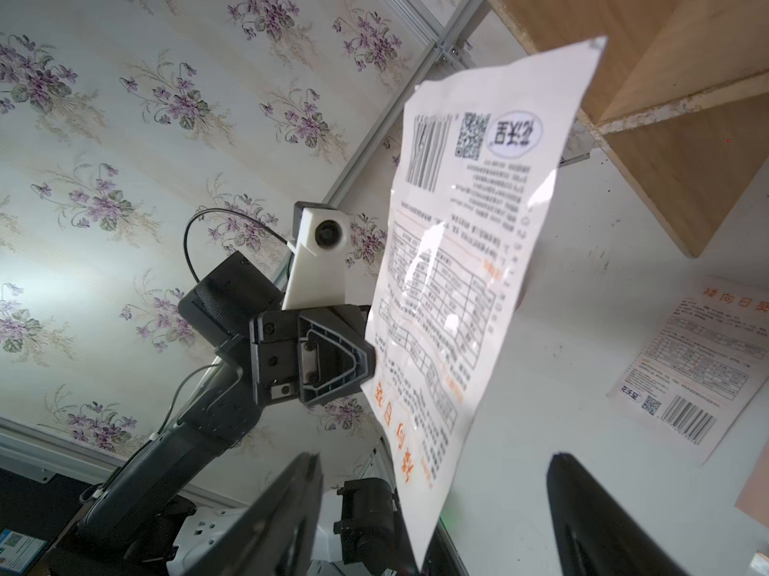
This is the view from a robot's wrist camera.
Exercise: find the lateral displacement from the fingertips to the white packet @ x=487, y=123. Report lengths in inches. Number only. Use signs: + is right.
+0.8
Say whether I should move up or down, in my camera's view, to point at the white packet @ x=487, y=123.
up
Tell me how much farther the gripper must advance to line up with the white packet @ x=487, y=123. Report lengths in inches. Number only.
2.7
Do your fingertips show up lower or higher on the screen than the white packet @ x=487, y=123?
lower
